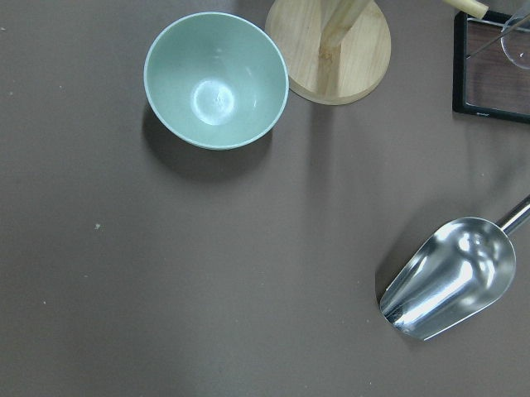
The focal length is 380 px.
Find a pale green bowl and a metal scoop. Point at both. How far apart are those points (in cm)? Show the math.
Pale green bowl: at (216, 80), depth ≈ 40.5 cm
Metal scoop: at (462, 269), depth ≈ 41.7 cm
Difference in the image plane ≈ 33.4 cm
Depth difference = 41.7 − 40.5 = 1.2 cm
Straight-line distance = √(difference in the image plane² + depth difference²) = √(33.4² + 1.2²) = 33.4 cm
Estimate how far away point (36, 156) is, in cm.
37.3
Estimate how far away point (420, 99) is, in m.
0.456
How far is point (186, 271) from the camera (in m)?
0.384
